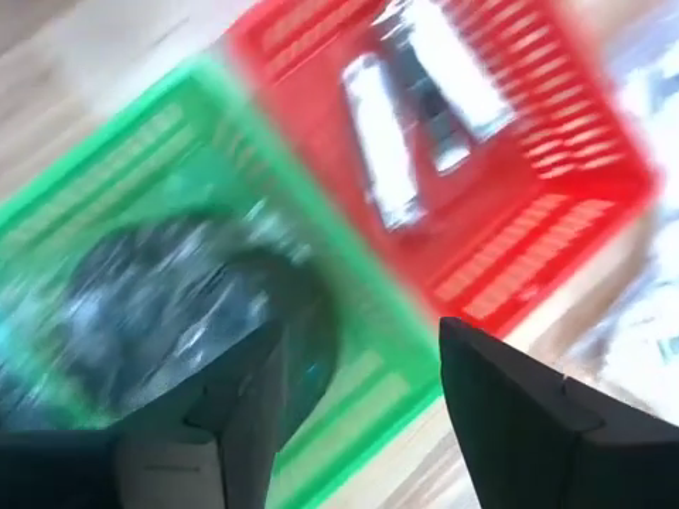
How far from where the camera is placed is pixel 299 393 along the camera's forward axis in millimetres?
183

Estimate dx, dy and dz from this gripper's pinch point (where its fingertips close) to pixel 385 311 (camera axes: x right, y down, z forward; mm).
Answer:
(10, 2, 67)

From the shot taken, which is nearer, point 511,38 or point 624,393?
point 511,38

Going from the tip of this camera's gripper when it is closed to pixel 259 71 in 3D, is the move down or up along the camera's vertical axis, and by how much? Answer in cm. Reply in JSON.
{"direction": "up", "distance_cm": 8.3}

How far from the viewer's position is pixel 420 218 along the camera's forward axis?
228mm

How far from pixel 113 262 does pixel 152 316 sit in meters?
0.022

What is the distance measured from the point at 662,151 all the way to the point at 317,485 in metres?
0.236

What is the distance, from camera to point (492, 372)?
0.260ft

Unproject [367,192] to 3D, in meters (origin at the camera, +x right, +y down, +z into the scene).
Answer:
(0.013, -0.029, 0.218)

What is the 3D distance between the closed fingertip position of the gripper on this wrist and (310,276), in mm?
74

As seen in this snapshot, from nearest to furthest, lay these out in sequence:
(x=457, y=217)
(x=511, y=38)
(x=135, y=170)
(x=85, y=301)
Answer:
(x=85, y=301)
(x=135, y=170)
(x=511, y=38)
(x=457, y=217)

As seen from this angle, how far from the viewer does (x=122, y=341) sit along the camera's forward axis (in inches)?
5.96

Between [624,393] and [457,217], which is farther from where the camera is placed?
[624,393]

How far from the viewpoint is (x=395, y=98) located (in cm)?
21.5

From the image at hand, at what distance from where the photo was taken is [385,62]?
21.3 cm

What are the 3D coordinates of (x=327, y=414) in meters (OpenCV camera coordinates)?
(-0.005, 0.069, 0.197)

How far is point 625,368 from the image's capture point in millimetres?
247

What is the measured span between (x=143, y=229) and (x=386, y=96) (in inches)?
4.87

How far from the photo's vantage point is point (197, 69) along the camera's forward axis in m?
0.150

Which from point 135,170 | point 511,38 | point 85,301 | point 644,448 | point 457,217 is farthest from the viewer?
point 457,217

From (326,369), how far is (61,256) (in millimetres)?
106

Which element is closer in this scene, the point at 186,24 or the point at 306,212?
the point at 306,212

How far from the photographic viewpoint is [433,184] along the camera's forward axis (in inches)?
9.00

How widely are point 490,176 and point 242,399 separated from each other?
0.657 ft

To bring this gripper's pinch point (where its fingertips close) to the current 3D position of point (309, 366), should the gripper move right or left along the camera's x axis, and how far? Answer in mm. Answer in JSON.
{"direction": "left", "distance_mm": 20}

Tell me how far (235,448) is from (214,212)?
0.156 metres

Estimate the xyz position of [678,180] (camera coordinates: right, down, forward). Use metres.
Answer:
(0.180, -0.039, 0.246)
